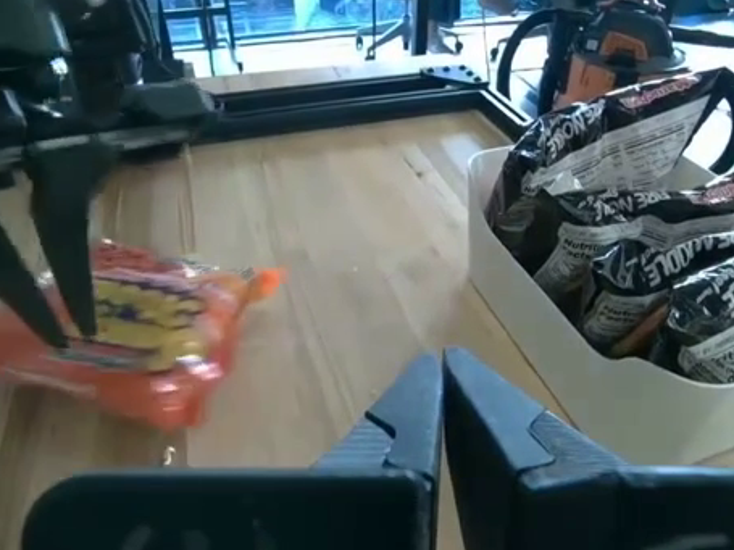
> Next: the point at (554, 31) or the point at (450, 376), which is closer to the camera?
point at (450, 376)
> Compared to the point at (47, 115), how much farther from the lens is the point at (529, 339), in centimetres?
7.0
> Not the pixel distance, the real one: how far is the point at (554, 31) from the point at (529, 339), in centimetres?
239.2
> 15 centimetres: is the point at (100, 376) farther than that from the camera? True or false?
true
